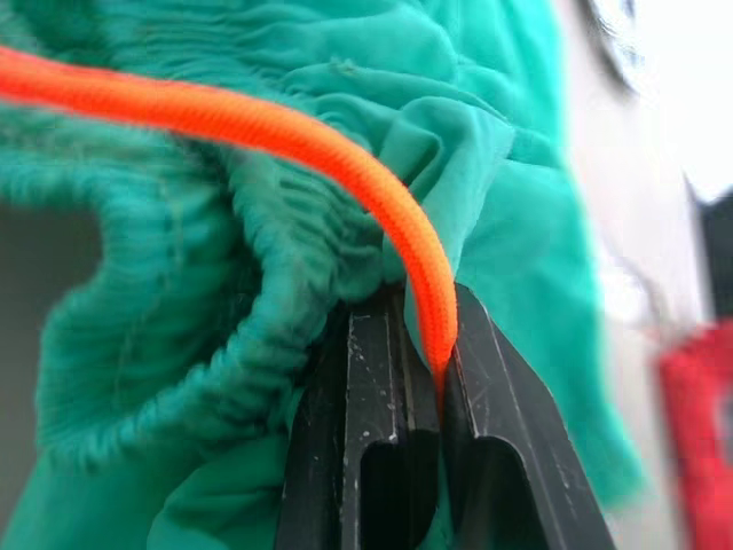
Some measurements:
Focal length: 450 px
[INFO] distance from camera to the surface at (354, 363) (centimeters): 6.4
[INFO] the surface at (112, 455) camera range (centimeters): 6.6
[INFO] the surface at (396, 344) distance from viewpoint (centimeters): 6.7
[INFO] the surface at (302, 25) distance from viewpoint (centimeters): 10.4
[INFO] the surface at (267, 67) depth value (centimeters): 10.3
